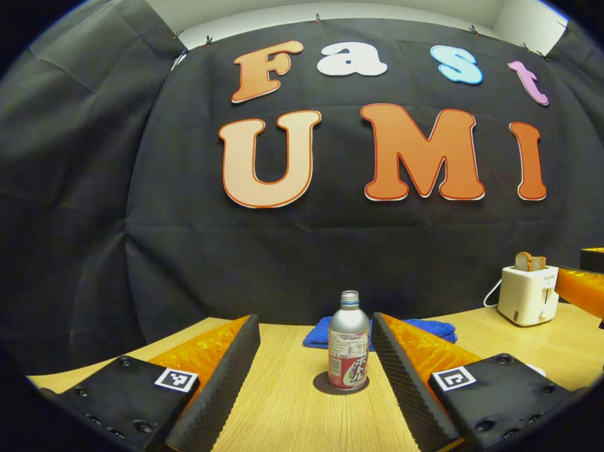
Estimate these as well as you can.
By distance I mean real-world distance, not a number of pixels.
distance from pixel x=294, y=300 to pixel x=475, y=337:
0.469 m.
distance camera to pixel x=476, y=256:
0.543 m.
pixel x=479, y=351-pixel x=475, y=337 closer to camera:
Pixel x=479, y=351.
depth to pixel x=294, y=300:
0.601 m.
larger camera distance pixel x=406, y=143 or pixel x=195, y=253:
Pixel x=195, y=253.
estimated depth of pixel x=496, y=247:
0.529 m.
pixel x=476, y=256 / pixel x=496, y=247 distance:
0.082 m.
distance between pixel x=195, y=253 and pixel x=479, y=351:
0.746 m.
